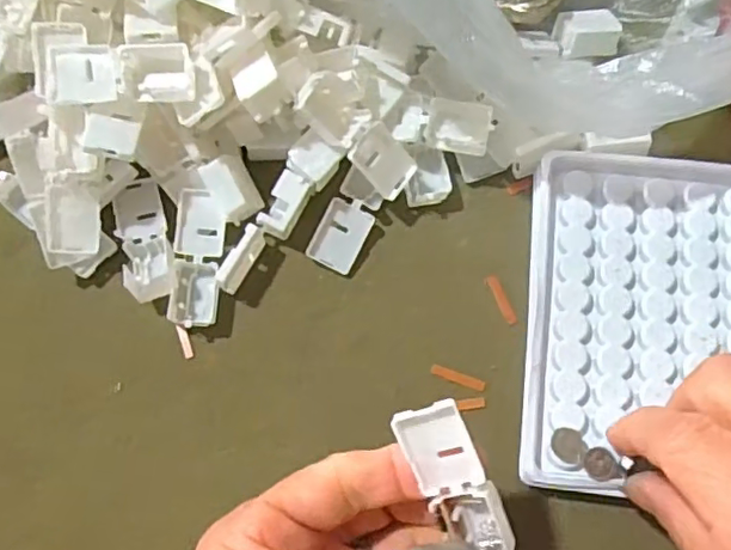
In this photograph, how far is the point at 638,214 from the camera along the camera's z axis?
10.53 inches

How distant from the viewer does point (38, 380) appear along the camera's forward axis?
10.89 inches

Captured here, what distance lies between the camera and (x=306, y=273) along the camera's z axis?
0.28 m

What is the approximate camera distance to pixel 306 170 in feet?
0.88

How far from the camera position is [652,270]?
261 mm

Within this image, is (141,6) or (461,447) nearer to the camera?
(461,447)

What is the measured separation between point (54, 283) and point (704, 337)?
26.5 cm

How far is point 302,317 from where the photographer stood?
281 millimetres

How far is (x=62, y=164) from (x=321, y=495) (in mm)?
172

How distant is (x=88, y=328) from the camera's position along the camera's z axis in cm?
28.3

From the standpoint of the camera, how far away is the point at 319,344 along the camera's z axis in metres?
0.28

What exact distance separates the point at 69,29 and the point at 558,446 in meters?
0.24

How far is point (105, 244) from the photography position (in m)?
0.29

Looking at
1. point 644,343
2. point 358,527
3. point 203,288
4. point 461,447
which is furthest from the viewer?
point 203,288

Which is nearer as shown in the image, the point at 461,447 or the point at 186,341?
the point at 461,447

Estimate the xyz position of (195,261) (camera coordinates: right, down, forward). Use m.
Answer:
(-0.070, -0.006, 0.278)

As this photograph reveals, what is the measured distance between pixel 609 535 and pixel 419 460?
102 millimetres

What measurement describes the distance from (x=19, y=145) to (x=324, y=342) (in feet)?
0.50

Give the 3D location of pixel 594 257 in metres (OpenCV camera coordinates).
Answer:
(0.090, -0.007, 0.264)

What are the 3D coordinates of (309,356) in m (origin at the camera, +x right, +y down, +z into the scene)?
(-0.023, 0.034, 0.278)

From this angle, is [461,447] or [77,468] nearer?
[461,447]

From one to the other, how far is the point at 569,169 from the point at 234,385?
0.535ft

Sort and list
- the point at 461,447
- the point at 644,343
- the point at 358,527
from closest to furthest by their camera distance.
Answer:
the point at 461,447, the point at 358,527, the point at 644,343
